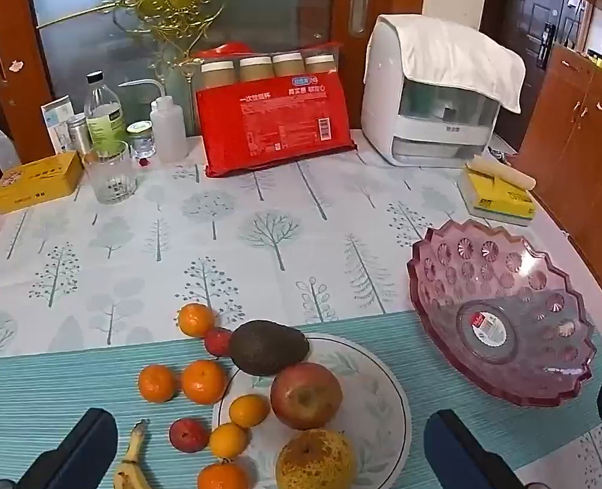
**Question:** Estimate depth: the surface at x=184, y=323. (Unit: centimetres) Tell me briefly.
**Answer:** It's roughly 37.4 cm from the lens.

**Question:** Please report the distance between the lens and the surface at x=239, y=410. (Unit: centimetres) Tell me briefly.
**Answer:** Maybe 31.2 cm.

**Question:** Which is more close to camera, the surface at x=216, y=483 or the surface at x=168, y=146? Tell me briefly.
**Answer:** That's the surface at x=216, y=483.

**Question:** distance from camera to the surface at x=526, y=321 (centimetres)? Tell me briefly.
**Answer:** I'd estimate 43.8 cm.

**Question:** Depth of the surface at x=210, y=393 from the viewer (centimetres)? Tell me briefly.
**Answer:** It's about 32.3 cm away.

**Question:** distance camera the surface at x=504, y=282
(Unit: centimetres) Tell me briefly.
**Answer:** Depth: 47.4 cm.

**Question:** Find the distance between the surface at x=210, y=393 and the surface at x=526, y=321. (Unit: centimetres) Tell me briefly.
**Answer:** Approximately 42.5 cm.

